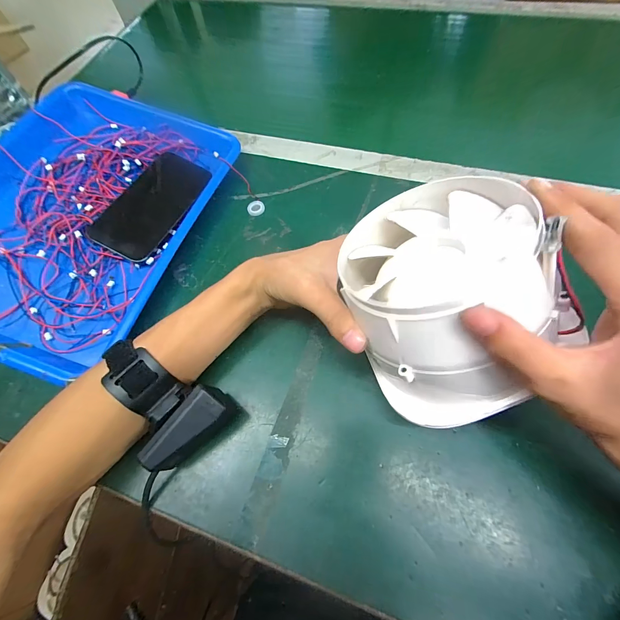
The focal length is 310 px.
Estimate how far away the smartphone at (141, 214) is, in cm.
36.0
